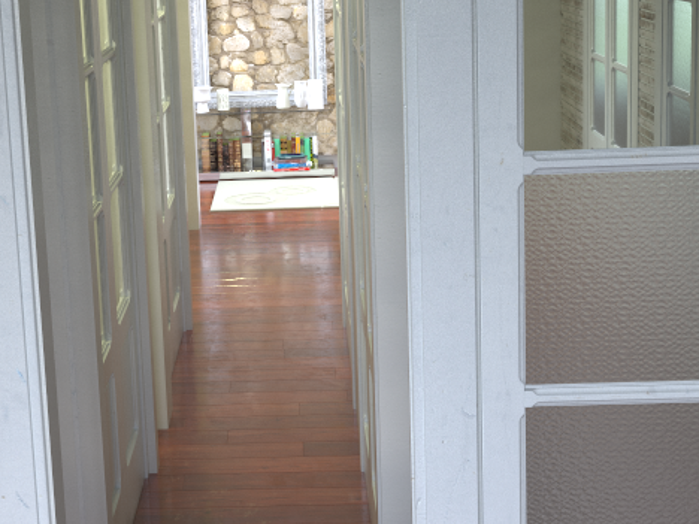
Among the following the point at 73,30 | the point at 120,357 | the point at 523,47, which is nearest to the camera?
the point at 523,47

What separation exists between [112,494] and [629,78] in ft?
8.36

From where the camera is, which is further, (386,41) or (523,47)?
(386,41)

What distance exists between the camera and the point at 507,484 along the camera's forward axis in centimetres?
250

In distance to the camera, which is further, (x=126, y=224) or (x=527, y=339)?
(x=126, y=224)

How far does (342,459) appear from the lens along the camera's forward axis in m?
5.14

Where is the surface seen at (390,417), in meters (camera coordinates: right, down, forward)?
(0.11, 0.43, 3.73)

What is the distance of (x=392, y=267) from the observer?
11.9 ft

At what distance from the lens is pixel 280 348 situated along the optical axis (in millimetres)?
6431

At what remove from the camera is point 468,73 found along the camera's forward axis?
2.29 m

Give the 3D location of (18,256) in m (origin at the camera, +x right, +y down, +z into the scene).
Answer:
(-0.60, -0.01, 2.35)

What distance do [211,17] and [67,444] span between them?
7.26 metres

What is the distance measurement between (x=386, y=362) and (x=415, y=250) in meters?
1.34

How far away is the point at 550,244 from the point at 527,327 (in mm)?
159

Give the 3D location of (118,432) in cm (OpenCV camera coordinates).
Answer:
(-75, 55, 433)

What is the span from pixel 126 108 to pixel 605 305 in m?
2.60

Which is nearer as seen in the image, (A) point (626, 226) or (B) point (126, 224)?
(A) point (626, 226)

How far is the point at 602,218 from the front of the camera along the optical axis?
2396 mm

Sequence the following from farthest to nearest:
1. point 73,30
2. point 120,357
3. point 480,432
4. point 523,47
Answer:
point 120,357 > point 73,30 > point 480,432 > point 523,47

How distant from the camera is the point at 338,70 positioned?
20.8ft

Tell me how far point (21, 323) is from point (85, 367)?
1.30 meters

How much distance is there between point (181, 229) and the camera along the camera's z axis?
6608 millimetres

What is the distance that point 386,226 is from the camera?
3591 millimetres
